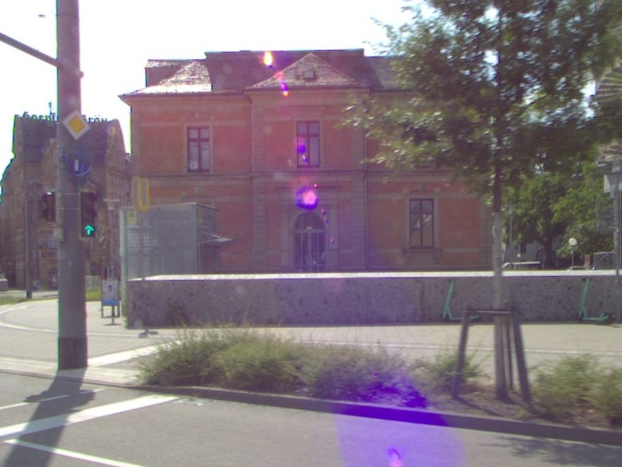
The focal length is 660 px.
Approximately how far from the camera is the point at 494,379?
910 cm

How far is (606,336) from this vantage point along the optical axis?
547 inches

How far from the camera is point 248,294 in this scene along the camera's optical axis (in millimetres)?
19350

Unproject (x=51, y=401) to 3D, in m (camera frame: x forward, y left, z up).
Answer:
(8.95, 3.48, -2.18)

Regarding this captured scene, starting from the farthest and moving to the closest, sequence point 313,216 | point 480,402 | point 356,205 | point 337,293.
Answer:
point 313,216, point 356,205, point 337,293, point 480,402

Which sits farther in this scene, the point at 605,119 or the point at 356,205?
the point at 356,205

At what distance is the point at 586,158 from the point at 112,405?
6772 mm

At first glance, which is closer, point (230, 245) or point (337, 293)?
point (337, 293)

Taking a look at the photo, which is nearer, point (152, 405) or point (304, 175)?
point (152, 405)

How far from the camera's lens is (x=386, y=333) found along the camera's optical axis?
15.8 m

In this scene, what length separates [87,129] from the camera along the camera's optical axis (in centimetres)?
1268

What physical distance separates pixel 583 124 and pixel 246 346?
5727mm

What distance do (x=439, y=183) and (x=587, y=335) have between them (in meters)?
22.8

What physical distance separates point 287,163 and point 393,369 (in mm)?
28095

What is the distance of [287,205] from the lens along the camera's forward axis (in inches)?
1419

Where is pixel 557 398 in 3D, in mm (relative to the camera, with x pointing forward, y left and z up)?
(7277, -2801, -1791)

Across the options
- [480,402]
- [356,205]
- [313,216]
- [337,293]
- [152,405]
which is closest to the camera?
[480,402]

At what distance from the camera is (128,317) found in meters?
20.1

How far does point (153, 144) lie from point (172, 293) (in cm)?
1956

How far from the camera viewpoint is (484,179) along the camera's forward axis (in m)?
8.51

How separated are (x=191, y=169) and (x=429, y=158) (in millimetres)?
30463

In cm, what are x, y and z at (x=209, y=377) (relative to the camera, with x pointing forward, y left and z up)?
(1003, 154, -211)

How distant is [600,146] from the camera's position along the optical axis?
7983 millimetres
